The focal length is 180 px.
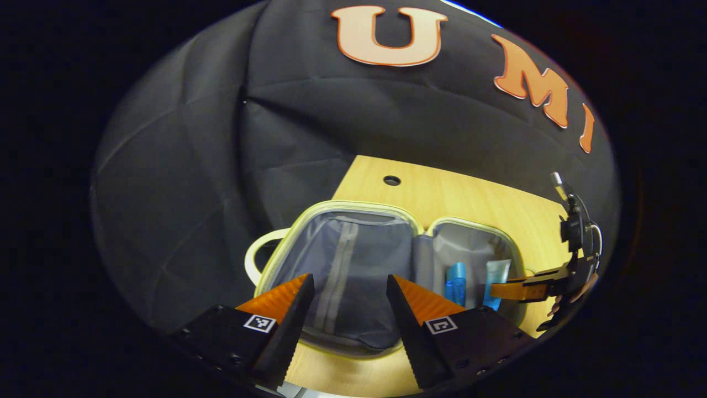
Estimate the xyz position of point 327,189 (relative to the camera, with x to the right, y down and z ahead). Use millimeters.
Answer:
(-109, -66, 752)

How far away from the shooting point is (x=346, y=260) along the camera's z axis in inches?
11.71

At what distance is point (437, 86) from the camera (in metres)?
0.35

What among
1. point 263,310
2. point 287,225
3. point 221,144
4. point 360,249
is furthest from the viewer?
point 287,225

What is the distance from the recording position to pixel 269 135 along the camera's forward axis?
1.855ft

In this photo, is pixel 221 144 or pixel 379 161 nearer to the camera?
pixel 221 144

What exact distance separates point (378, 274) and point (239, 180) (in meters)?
0.58

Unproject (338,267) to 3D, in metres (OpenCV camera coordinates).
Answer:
(-0.025, 0.125, 0.287)

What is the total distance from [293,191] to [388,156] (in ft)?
1.38

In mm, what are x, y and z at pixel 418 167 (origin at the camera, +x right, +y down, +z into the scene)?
(252, -155, 633)

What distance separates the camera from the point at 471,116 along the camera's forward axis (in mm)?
381

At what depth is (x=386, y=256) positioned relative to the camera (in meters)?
0.30

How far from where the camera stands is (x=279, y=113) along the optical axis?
0.52m

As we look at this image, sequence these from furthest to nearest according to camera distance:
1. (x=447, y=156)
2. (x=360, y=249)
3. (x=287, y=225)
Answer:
(x=287, y=225), (x=447, y=156), (x=360, y=249)

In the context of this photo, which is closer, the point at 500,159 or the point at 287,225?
the point at 500,159

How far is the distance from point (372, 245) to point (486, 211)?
47.6cm

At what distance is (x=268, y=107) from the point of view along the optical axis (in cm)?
49.0

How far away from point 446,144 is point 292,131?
1.793ft

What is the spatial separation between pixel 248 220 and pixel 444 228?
0.69 m

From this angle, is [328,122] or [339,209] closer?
[339,209]

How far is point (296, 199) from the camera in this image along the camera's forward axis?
743 mm

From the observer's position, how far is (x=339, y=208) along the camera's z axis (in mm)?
352

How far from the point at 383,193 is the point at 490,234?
335 millimetres
